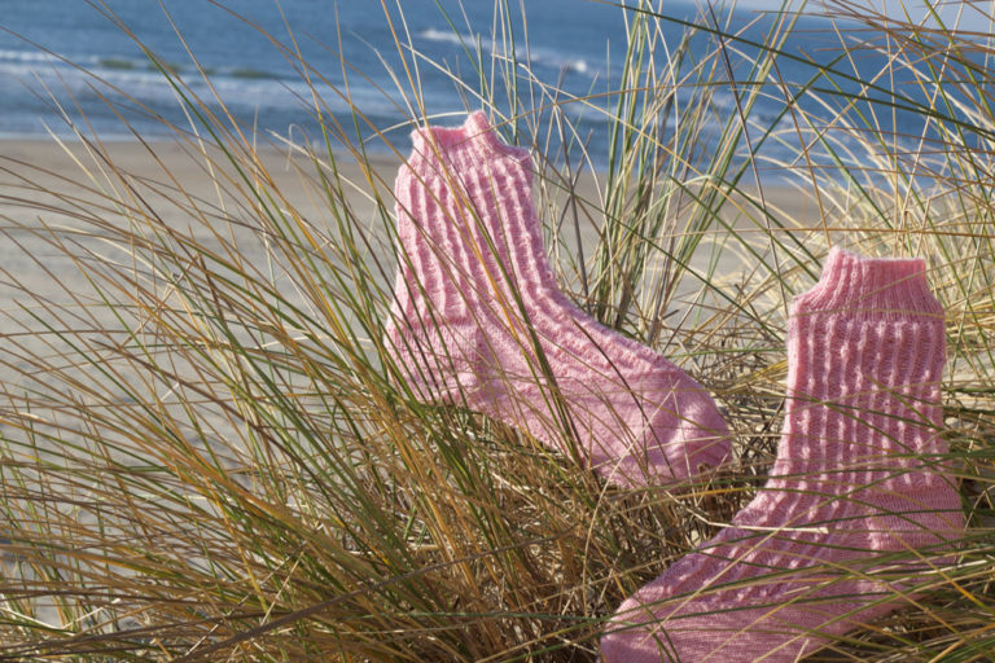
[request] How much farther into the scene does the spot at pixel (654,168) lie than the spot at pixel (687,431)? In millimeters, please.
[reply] 218 mm more distance.
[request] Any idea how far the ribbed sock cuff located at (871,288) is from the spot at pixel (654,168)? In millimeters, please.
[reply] Around 291 mm, point to point.
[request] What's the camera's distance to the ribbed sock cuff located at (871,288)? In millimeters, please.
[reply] 877 mm, roughly.
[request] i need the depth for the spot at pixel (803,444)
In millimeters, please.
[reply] I'd say 875 mm.
